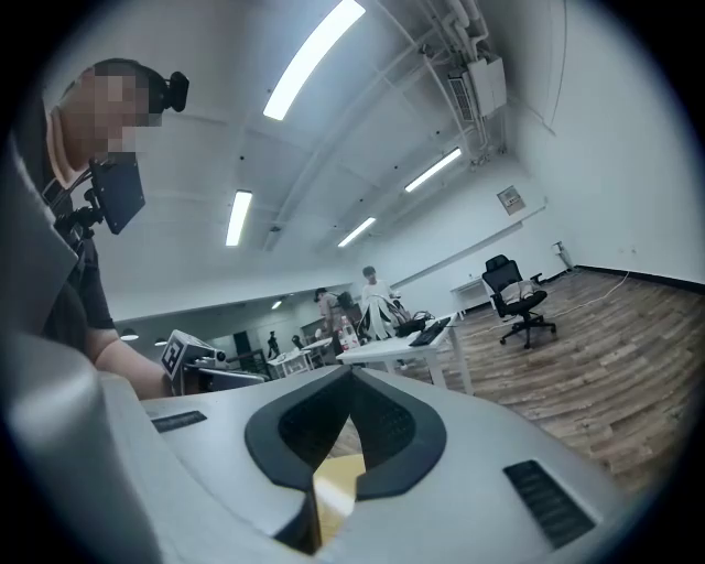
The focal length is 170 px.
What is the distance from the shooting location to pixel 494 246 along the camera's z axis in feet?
10.366

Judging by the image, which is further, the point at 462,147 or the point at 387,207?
the point at 387,207

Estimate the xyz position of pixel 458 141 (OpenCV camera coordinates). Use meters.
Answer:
(2.172, -2.730, 2.310)

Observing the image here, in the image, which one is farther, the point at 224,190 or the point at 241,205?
the point at 224,190

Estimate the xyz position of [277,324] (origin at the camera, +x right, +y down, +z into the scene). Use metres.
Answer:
(-2.666, 1.651, 5.834)

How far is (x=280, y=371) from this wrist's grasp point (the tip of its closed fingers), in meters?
3.658

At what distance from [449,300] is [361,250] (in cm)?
330.9

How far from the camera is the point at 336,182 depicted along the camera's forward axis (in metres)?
3.085

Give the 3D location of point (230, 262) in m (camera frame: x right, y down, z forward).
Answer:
(-2.946, -0.448, 3.647)

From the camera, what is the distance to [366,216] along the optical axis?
409.2 centimetres

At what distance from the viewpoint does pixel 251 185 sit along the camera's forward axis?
2536mm

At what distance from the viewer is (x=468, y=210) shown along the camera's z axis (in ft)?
11.202

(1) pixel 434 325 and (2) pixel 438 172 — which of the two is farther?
(2) pixel 438 172

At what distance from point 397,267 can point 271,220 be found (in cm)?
371.2

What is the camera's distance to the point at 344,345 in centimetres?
138.8

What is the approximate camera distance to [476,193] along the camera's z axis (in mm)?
3197

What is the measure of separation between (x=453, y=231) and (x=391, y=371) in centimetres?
380.4

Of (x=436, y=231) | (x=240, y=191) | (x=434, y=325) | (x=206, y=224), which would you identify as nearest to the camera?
(x=434, y=325)

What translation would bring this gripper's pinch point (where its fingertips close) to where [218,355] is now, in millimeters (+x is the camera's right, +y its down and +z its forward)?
(-215, 75, 121)

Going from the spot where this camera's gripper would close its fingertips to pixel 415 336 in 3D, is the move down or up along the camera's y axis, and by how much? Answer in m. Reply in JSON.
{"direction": "down", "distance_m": 0.303}

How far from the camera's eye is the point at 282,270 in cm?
448.9

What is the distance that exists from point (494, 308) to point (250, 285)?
5766 mm

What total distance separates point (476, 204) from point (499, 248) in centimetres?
120.6

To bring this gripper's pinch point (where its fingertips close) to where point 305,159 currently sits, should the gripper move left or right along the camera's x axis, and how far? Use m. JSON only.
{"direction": "left", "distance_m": 0.722}

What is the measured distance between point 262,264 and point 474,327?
508.8cm

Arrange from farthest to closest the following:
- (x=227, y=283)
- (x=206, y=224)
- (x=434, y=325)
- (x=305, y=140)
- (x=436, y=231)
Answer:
(x=436, y=231) > (x=227, y=283) > (x=206, y=224) > (x=305, y=140) > (x=434, y=325)

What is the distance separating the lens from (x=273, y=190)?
282.0 centimetres
